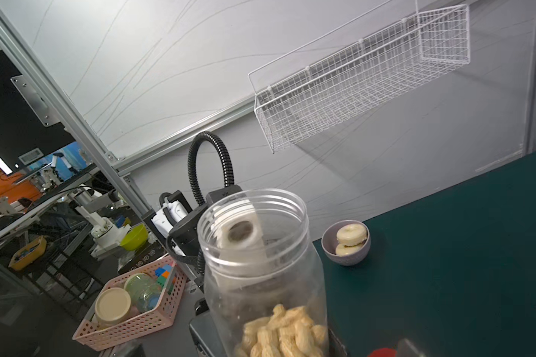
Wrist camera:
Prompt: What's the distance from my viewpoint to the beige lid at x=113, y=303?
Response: 67.5 centimetres

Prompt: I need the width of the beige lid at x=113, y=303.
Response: 9.2 centimetres

